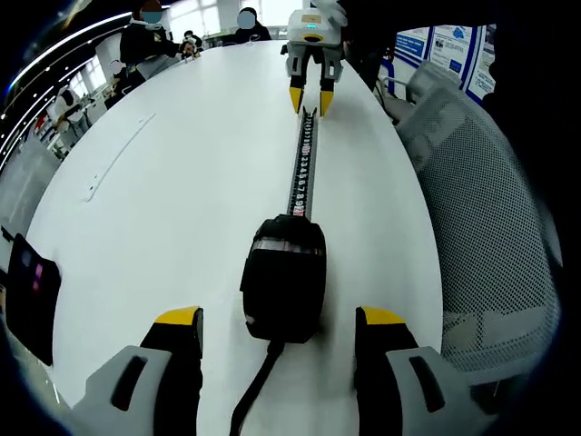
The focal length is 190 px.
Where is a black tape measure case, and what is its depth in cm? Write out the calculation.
Location: (285, 268)
Endpoints: (243, 274), (324, 282)
Span in pixels = √((324 - 243)² + (282 - 274)²) = 81 px
True span ≈ 4.0 cm
Distance = focal length · true span / span in pixels = 190 · 4.0 / 81 = 9.4 cm
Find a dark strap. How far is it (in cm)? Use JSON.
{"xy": [275, 347], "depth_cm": 13.3}
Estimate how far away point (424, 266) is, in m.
0.173
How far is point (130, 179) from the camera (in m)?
0.248
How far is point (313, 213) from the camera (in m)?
0.207
